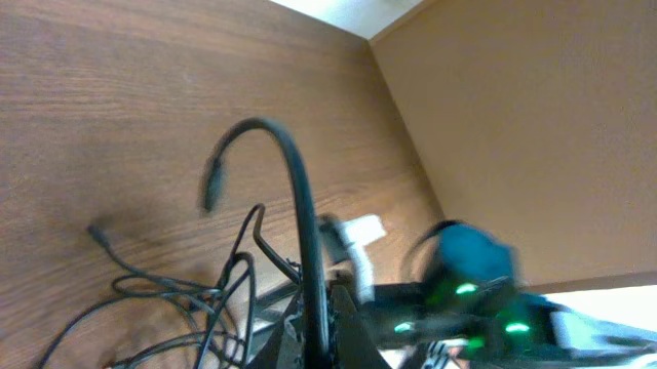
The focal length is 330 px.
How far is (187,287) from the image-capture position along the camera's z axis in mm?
339

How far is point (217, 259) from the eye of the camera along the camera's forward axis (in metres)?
0.376

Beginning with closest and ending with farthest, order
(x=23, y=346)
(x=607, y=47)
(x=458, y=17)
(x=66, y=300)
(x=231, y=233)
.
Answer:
(x=23, y=346)
(x=66, y=300)
(x=231, y=233)
(x=607, y=47)
(x=458, y=17)

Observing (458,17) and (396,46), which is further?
(396,46)

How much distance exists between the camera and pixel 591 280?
80.5 cm

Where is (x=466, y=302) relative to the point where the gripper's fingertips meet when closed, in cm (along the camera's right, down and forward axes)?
(11.0, 6.0, 16.9)

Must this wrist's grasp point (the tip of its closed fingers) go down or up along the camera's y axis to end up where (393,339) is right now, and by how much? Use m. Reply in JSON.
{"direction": "down", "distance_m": 0.104}

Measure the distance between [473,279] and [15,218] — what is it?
355 mm

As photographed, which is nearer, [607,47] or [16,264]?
[16,264]

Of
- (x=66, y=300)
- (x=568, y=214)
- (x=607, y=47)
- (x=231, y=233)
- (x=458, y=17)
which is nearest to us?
(x=66, y=300)

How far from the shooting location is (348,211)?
0.609 m

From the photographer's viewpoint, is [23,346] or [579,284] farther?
[579,284]

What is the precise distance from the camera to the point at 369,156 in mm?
753

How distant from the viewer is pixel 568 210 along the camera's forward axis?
2.672 feet

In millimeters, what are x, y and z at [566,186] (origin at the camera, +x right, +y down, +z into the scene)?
(580, 2, 810)

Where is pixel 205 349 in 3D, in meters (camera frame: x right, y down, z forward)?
(-0.120, 0.160, 0.322)

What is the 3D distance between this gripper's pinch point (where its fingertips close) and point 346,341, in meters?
0.032

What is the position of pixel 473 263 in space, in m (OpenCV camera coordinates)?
(0.114, 0.062, 0.262)

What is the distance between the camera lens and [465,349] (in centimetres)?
30.4

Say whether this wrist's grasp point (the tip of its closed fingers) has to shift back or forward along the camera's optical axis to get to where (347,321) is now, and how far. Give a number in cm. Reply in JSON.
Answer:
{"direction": "back", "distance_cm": 2.4}

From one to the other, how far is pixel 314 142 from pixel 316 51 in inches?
10.10

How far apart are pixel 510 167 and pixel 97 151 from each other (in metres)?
0.893

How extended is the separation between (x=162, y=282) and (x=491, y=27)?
0.936 metres

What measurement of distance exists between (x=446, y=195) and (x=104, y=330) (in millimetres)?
880

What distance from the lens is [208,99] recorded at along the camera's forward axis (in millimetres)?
449

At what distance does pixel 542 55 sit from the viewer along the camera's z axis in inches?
31.55

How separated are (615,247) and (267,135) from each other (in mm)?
836
